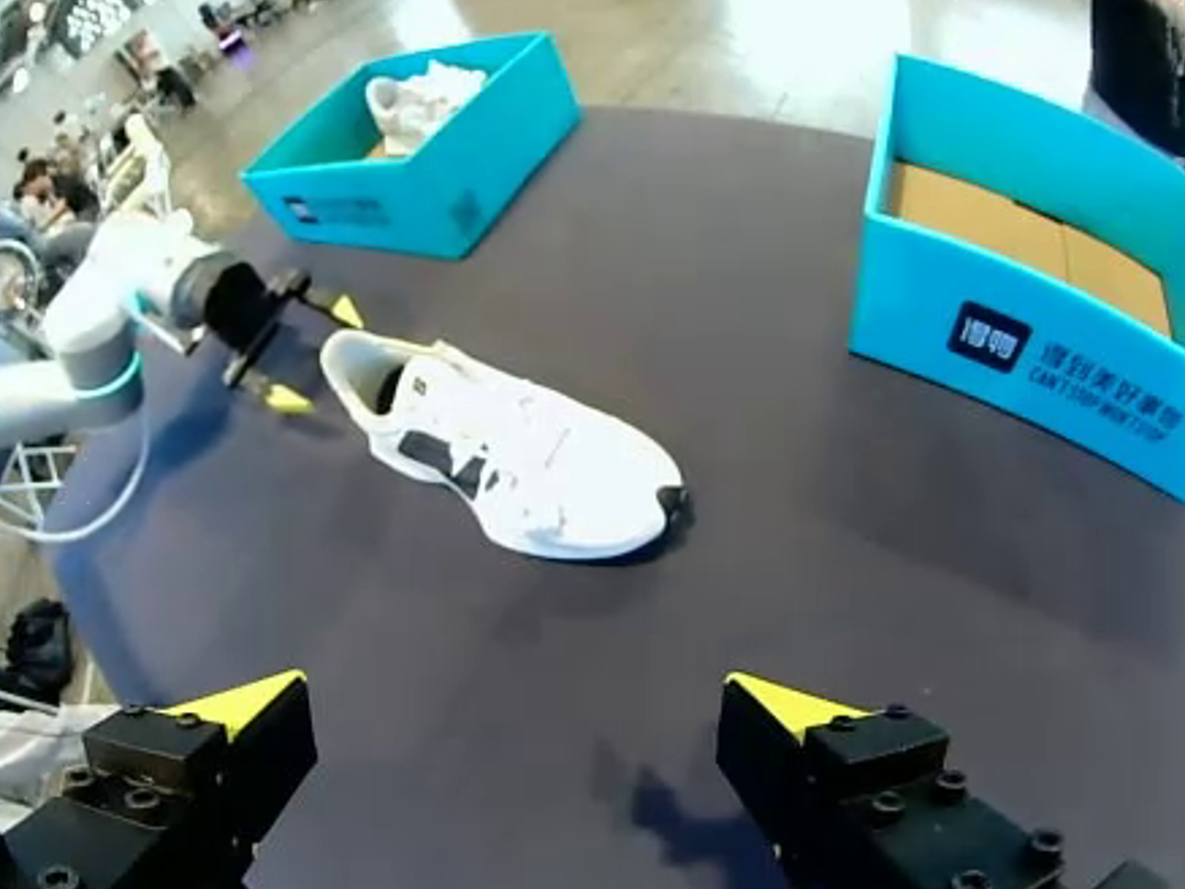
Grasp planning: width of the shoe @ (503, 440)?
4.0 inches
